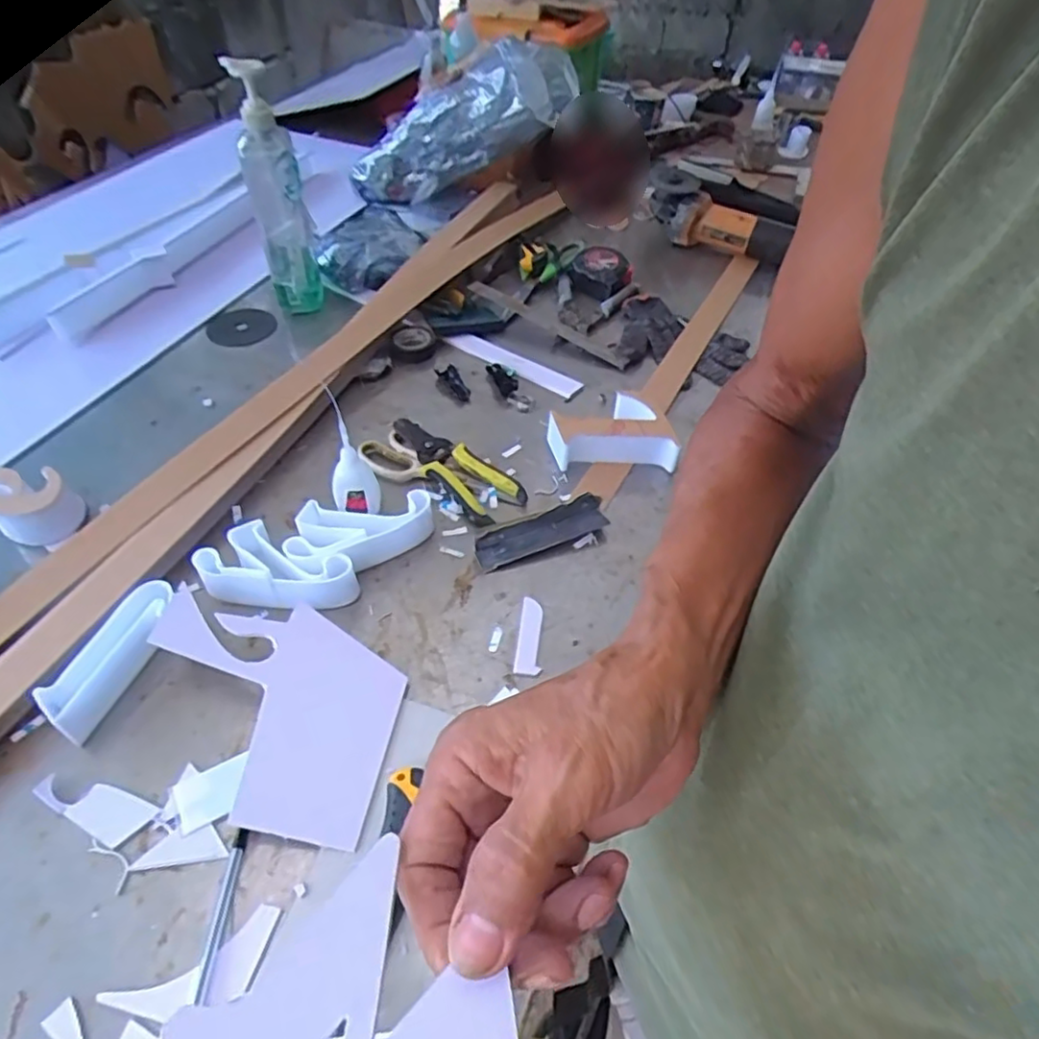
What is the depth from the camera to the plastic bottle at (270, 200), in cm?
82.9
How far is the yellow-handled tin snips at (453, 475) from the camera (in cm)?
70.3
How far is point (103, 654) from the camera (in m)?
0.512
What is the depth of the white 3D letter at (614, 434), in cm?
72.4
